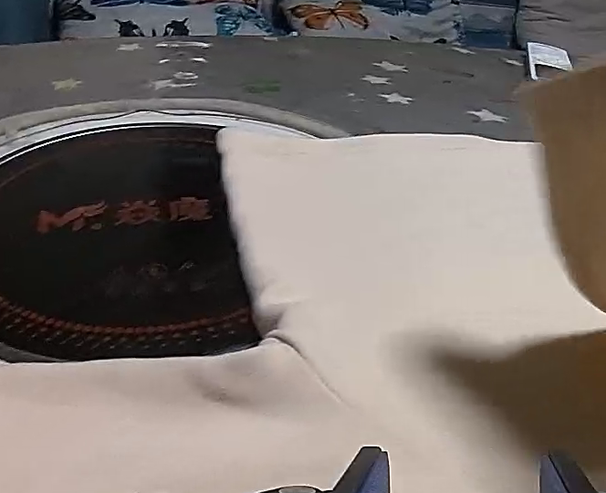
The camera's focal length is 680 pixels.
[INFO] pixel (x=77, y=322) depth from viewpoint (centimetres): 25.6
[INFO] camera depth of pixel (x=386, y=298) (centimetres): 26.7
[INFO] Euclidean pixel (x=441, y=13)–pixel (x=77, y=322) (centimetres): 201.5
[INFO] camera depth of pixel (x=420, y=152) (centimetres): 39.6
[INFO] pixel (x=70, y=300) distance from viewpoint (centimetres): 26.7
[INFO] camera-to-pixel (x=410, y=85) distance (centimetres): 54.2
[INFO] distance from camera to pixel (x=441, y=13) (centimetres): 204.6
